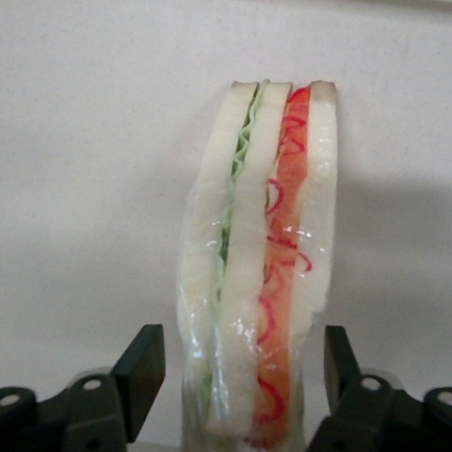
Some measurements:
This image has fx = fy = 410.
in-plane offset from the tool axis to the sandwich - 0.006 m to the right / 0.042 m up.
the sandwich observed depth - 0.122 m.
